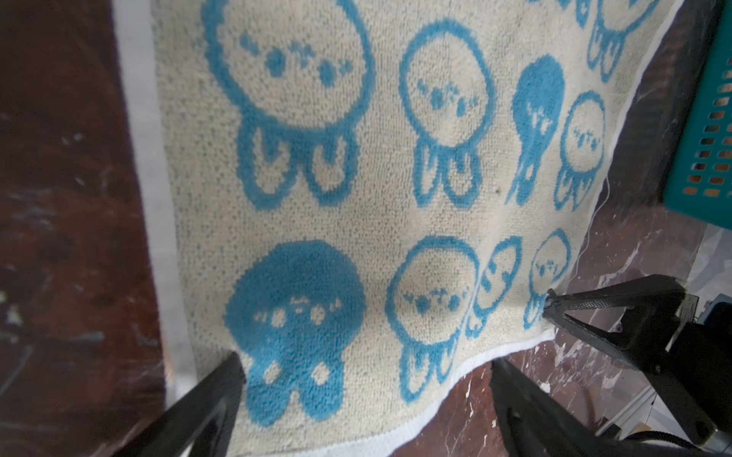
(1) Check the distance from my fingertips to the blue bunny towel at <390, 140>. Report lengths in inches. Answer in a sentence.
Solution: Measured at the fingertips, my distance to the blue bunny towel at <390, 140> is 3.2 inches.
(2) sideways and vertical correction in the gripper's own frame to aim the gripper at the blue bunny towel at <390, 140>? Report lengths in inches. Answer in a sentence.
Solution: In the end effector's frame, pointing the fingers straight at the blue bunny towel at <390, 140> calls for a shift of 0.4 inches to the right and 2.8 inches up.
